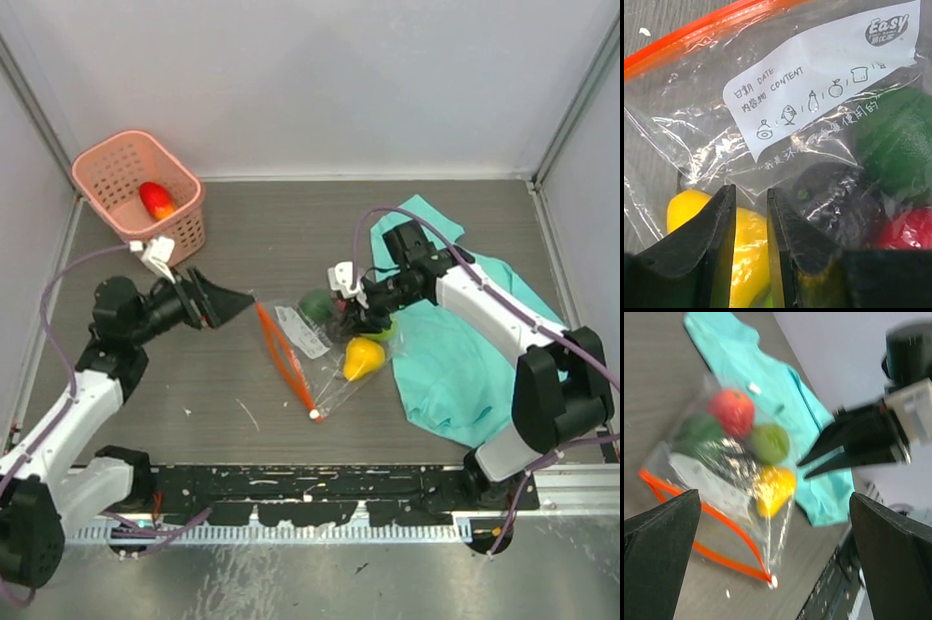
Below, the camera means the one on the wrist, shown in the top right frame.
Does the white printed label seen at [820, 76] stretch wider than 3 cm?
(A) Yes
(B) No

A

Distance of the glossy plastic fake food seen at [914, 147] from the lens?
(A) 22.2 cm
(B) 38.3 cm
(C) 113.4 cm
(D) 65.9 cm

A

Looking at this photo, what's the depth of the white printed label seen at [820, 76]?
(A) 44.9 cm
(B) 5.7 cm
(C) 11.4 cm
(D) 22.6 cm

D

